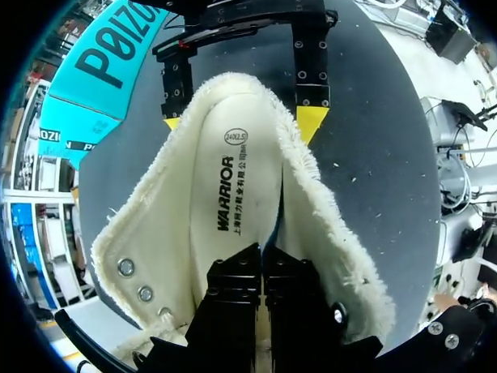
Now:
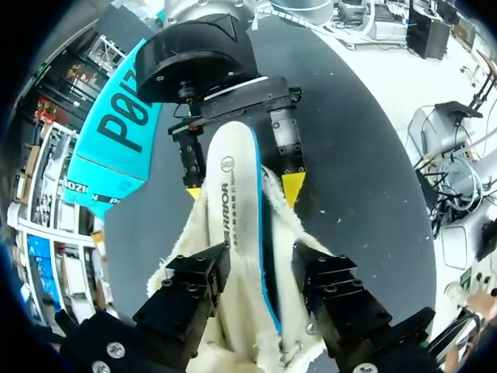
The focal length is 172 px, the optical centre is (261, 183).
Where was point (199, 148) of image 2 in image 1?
[188, 71]
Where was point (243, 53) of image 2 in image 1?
out of view
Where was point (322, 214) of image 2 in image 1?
[335, 167]
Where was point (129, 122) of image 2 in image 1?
[112, 56]
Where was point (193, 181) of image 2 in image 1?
[174, 108]
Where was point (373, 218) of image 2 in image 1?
[391, 184]
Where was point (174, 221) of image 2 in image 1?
[148, 164]
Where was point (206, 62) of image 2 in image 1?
moved
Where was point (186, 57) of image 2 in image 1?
out of view
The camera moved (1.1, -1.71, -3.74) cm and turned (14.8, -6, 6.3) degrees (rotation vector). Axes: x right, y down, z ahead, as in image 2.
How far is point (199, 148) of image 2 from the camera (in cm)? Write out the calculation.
Match in image 1: (188, 71)
Lens distortion: too large to triangulate
Estimated depth: about 16.4 cm
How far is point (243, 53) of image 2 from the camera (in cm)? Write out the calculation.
Match in image 1: out of view, so can't triangulate
Estimated depth: about 9.5 cm
